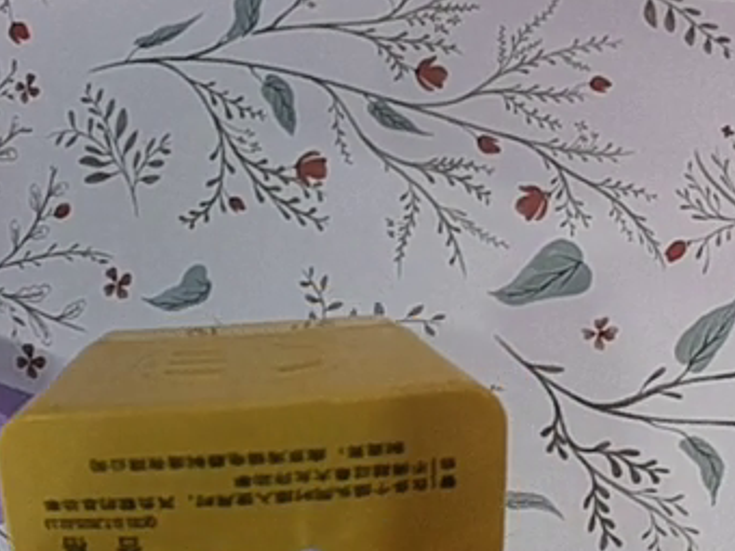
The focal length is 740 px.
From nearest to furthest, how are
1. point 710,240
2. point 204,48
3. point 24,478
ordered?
point 24,478 → point 710,240 → point 204,48

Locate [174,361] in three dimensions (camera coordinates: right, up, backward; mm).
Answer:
(-28, -13, -105)

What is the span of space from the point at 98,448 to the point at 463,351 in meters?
0.18

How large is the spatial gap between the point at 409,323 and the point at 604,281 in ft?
0.22

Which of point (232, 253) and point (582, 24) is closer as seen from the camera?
point (582, 24)

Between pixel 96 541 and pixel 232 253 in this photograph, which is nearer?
pixel 96 541

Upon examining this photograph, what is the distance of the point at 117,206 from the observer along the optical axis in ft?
0.89

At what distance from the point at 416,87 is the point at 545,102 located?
45mm

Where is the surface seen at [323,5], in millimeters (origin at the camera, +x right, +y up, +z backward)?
(-14, 97, -254)

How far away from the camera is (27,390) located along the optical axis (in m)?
0.28

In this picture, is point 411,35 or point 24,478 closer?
point 24,478

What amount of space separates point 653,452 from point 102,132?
0.24 metres

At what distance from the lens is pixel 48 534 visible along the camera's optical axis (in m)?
0.08

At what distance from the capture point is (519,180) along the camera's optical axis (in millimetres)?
245

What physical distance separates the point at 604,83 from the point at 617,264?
0.201 ft

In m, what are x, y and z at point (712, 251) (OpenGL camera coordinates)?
(0.118, 0.007, -0.235)

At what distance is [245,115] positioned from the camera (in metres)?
0.26

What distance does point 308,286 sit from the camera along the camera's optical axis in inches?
10.22

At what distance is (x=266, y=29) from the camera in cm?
25.8

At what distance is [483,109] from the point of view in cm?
24.6

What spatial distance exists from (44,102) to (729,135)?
0.26 metres

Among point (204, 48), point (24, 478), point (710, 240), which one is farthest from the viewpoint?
point (204, 48)

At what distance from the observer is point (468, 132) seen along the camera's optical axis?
0.25 metres
